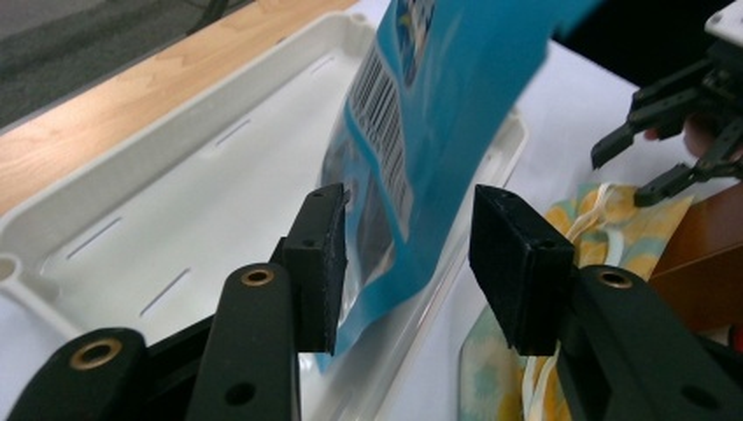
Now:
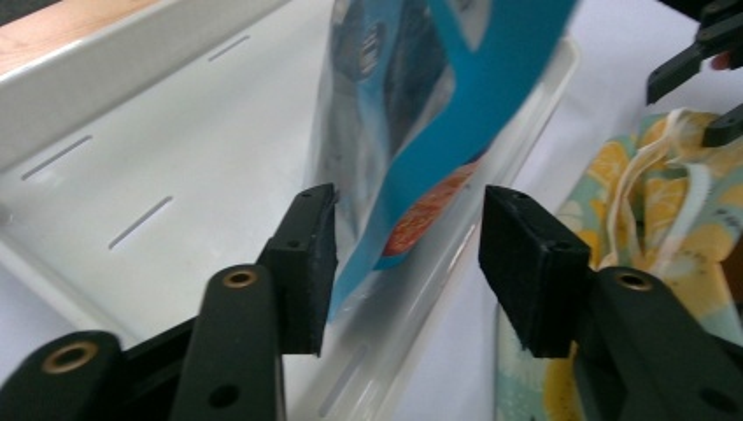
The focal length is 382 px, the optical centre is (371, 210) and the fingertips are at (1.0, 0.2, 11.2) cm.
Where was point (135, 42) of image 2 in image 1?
[159, 139]
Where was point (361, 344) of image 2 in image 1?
[348, 390]
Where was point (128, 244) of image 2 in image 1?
[155, 312]
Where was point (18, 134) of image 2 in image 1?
[63, 220]
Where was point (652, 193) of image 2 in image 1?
[583, 256]
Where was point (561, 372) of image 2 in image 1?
[511, 407]
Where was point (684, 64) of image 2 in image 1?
[619, 138]
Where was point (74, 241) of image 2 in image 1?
[111, 310]
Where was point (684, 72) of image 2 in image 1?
[620, 145]
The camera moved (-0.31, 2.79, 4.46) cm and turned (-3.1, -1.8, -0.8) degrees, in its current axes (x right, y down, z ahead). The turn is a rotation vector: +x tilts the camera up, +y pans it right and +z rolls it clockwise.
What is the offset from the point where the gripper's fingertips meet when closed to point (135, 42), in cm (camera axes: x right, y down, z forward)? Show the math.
Same point in image 1: (159, 139)
Lens distortion: small
Without the rotation = (159, 139) rotated by (3.1, 1.8, 0.8) degrees = (173, 116)
Parallax in y = 116 - 42 = 74 px
Pixels from centre = 116 - 210 = -94 px
Depth = (focal length · move down - pixels from centre · move ahead) / parallax = (382 · 2.79 - (-94) · 4.46) / 74 = (1065.78 - (-419.24)) / 74 = 1485.02 / 74 = 20.1 cm
Right of the camera ≈ -12.6 cm
Down from the camera ≈ -8.9 cm
Offset = (right, down, depth) - fingertips = (-12.6, -8.9, 20.1) - (1.0, 0.2, 11.2) = (-13.6, -9.1, 8.9) cm
Between the fingers? no
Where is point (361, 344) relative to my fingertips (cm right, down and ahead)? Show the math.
Same point in image 1: (348, 390)
Lens distortion: small
Without the rotation = (348, 390) rotated by (3.1, 1.8, 0.8) degrees = (358, 365)
Parallax in y = 365 - 344 = 21 px
Pixels from centre = 365 - 210 = 155 px
Depth = (focal length · move down - pixels from centre · move ahead) / parallax = (382 · 2.79 - 155 · 4.46) / 21 = (1065.78 - 691.3) / 21 = 374.48 / 21 = 17.8 cm
Right of the camera = (x - centre x) · depth / focal length = (361 - 371) · 17.8 / 382 = -0.5 cm
Down from the camera = (y - centre y) · depth / focal length = (344 - 210) · 17.8 / 382 = 6.2 cm
Offset = (right, down, depth) - fingertips = (-0.5, 6.2, 17.8) - (1.0, 0.2, 11.2) = (-1.5, 6.0, 6.6) cm
Between the fingers? no
